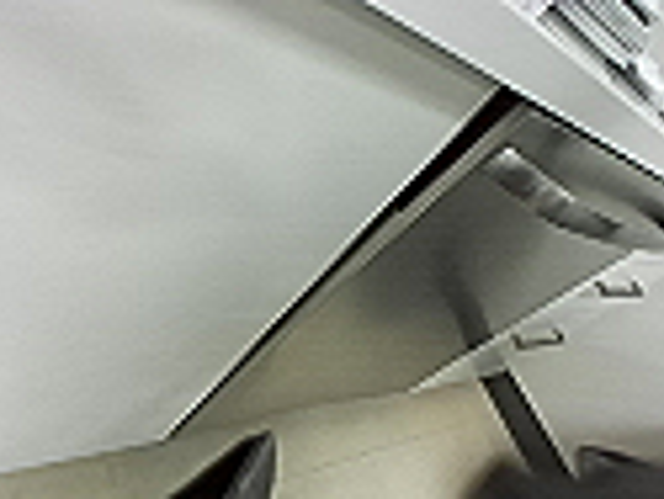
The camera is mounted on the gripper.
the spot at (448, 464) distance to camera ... 125.6 cm.
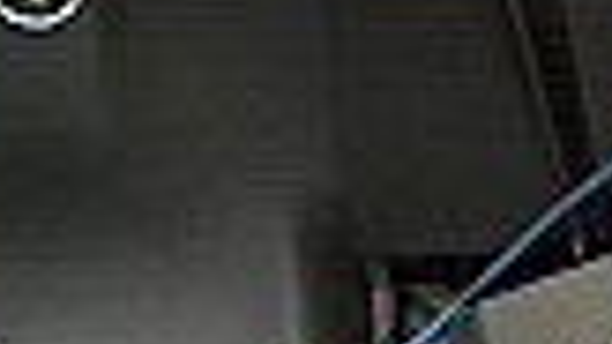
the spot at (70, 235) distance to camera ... 36.5 cm.
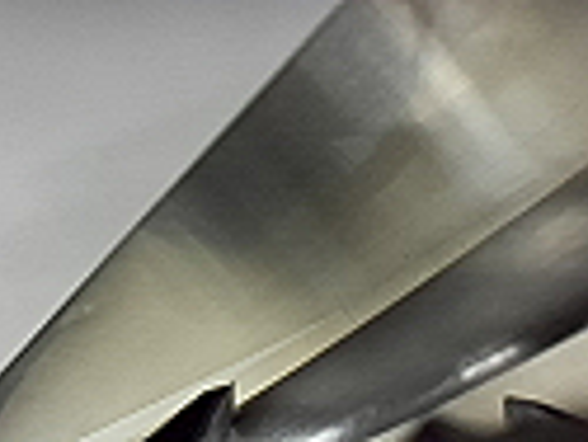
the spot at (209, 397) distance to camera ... 12.3 cm.
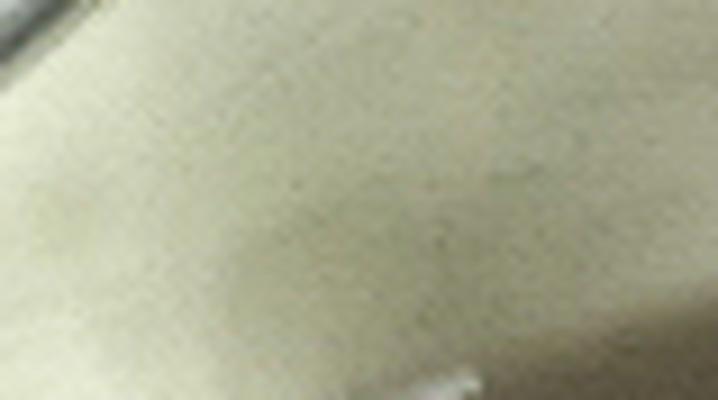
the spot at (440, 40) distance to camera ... 69.3 cm.
